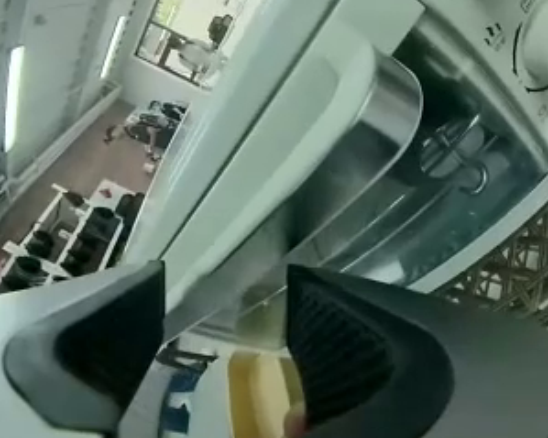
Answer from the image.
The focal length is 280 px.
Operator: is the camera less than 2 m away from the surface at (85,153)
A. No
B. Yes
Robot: A. No
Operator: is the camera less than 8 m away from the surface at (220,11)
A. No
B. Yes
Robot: B. Yes
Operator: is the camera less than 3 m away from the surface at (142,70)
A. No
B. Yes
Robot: A. No
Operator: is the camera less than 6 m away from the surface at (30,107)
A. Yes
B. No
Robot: A. Yes
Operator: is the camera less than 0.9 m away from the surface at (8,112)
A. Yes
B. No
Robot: B. No
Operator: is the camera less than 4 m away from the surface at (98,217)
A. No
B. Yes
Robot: B. Yes
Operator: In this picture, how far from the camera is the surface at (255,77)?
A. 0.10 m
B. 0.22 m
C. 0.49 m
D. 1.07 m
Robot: A. 0.10 m
